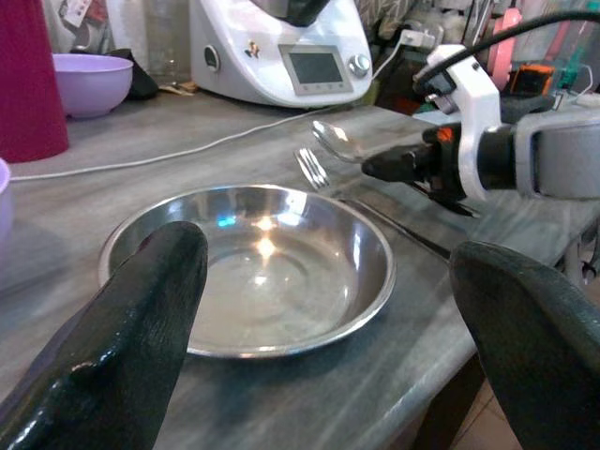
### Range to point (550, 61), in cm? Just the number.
90.5

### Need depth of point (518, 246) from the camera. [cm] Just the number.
31.6

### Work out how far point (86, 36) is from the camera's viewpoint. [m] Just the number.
0.560

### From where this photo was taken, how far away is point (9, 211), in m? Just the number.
0.196

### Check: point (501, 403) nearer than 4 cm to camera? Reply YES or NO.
NO

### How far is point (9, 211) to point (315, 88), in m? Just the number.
0.491

